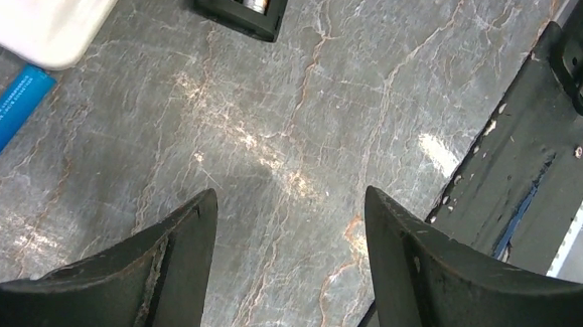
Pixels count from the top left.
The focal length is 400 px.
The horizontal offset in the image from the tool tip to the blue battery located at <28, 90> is 3 inches to the left.
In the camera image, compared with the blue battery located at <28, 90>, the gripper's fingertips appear lower.
